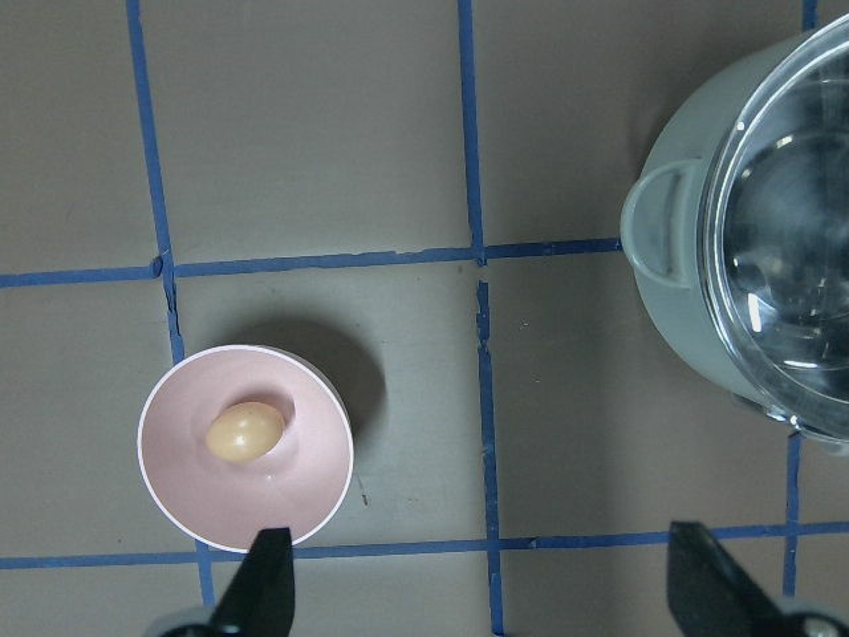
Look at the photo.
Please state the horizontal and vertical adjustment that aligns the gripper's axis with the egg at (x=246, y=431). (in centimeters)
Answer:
14.8 left, 5.6 down
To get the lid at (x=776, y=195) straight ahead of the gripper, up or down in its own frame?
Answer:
up
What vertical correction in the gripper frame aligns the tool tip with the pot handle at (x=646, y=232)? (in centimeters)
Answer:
8.6 up
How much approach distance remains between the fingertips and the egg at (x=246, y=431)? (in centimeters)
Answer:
28.4
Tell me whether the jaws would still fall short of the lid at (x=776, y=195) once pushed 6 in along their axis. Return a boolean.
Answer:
True
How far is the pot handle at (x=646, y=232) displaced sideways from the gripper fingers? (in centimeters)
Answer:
11.8 right
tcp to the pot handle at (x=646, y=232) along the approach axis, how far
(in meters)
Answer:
0.225
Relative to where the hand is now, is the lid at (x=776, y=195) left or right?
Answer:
right
